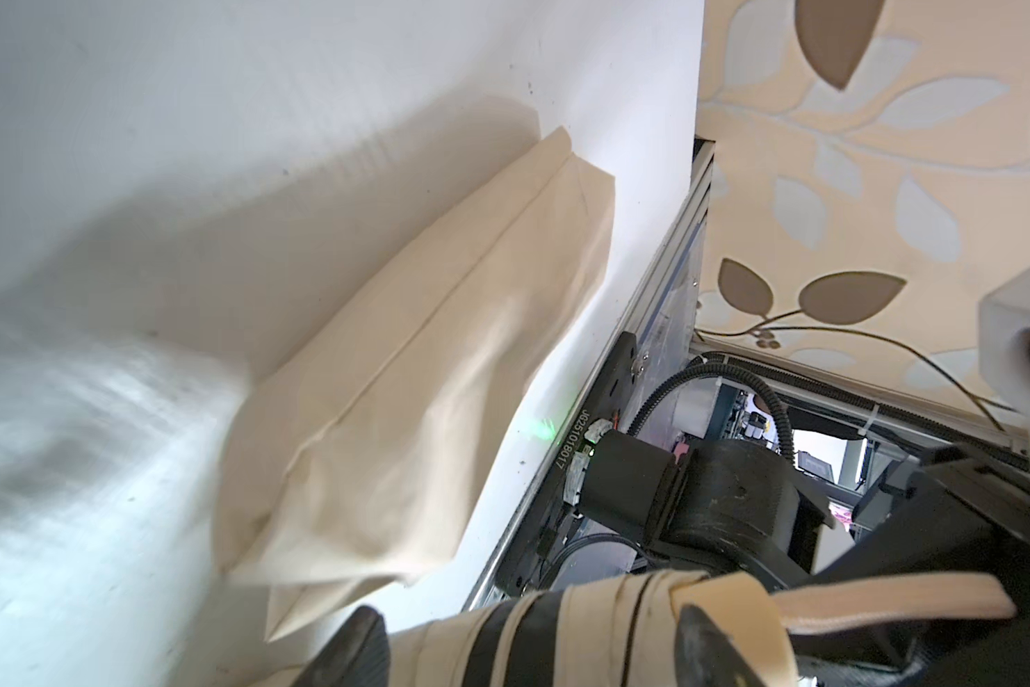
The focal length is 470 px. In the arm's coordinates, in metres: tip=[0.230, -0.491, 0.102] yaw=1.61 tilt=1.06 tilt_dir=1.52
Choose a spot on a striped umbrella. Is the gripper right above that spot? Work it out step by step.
Striped umbrella: pixel (515, 659)
Where the gripper would land: (277, 483)
Error right in the picture ≈ 0.007 m
Error up in the picture ≈ -0.029 m
Picture right, in the arm's axes = (cos(yaw), sin(yaw)) = (cos(1.61), sin(1.61)) = (-0.039, 0.999)
Picture up, in the arm's axes = (-sin(yaw), cos(yaw)) = (-0.999, -0.039)
Move = error right · picture right + error up · picture up = 0.007 · (-0.039, 0.999) + (-0.029) · (-0.999, -0.039) = (0.029, 0.008) m
Goal = tip + move = (0.230, -0.491) + (0.029, 0.008) = (0.259, -0.483) m
Distance to move = √(0.029² + 0.008²) = 0.030 m
Lined up (within 0.02 m)? 0.030 ≥ 0.02, so no
